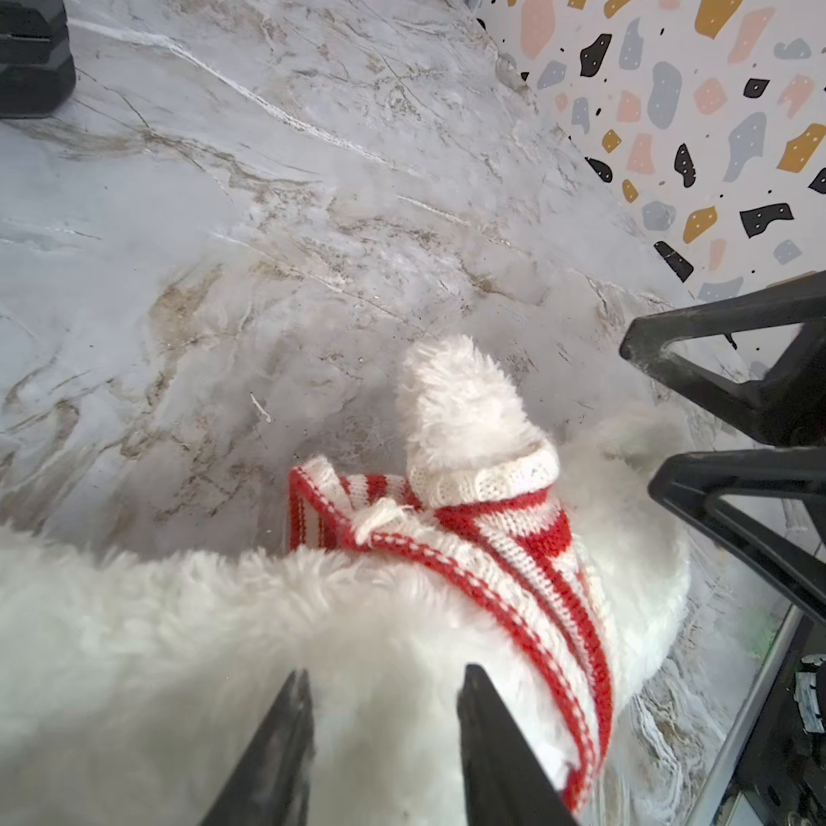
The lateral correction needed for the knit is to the right.
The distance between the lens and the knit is 0.132 meters.
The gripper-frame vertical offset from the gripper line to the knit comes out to 0.007 meters up.
